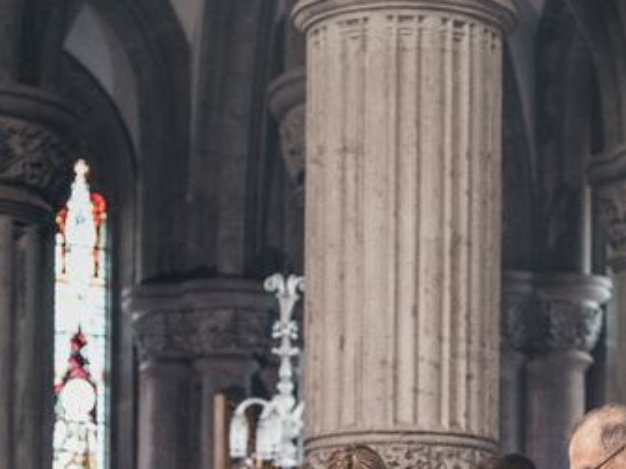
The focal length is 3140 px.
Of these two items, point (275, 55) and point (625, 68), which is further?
point (275, 55)

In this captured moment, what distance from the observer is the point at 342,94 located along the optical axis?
40.7 ft

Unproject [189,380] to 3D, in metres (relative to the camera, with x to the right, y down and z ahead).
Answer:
(-0.90, 1.07, 22.99)

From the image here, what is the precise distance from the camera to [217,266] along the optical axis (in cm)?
2283

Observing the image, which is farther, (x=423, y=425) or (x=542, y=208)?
(x=542, y=208)

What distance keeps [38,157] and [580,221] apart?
23.8ft

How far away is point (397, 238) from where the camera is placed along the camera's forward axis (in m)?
12.2

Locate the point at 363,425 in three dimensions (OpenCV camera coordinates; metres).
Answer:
(0.19, 0.73, 12.07)

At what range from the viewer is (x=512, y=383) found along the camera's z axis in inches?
910

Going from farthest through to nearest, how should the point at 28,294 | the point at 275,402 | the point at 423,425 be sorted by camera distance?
the point at 275,402, the point at 28,294, the point at 423,425

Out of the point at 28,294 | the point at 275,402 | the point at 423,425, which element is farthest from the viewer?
the point at 275,402

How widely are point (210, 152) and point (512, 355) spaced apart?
269 centimetres

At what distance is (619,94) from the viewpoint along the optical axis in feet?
59.1

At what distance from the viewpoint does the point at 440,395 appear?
1208cm

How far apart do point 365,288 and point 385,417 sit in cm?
52

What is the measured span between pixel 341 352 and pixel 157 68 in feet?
36.3

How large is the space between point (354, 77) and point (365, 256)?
28.8 inches

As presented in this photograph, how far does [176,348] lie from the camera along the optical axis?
75.4 ft

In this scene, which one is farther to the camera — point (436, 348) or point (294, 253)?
point (294, 253)

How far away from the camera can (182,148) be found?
23215mm

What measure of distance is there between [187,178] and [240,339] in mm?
1357

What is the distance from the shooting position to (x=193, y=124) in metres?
23.1

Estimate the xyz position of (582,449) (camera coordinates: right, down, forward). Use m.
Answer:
(0.69, 0.55, 8.00)
